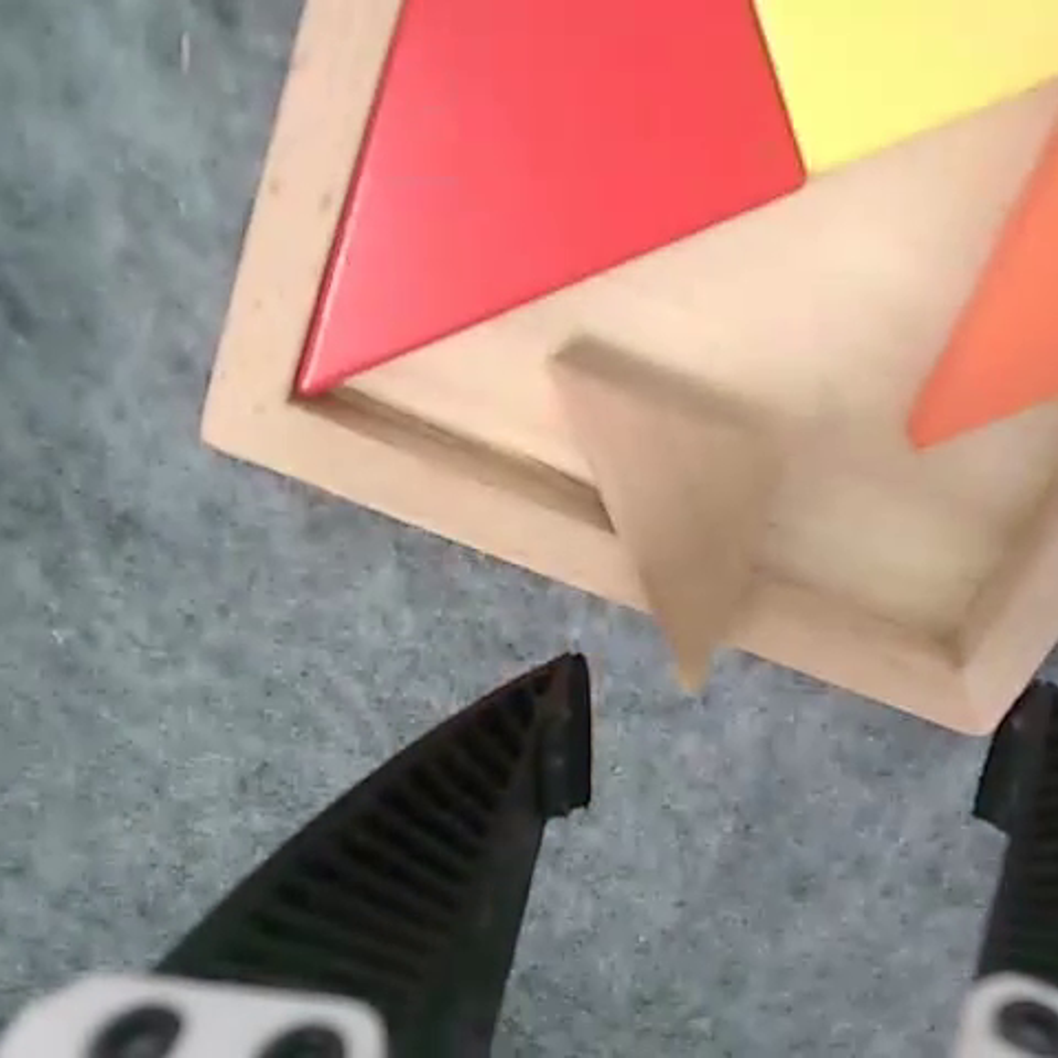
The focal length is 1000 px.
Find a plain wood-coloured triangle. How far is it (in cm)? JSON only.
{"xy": [671, 472], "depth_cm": 14.2}
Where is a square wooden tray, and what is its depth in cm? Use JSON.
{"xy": [281, 351], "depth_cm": 13.0}
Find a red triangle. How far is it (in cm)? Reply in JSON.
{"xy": [549, 155], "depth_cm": 12.0}
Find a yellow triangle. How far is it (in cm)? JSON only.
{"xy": [922, 56], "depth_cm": 11.5}
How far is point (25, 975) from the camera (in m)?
0.186
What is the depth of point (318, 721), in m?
0.162
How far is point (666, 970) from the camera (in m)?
0.177
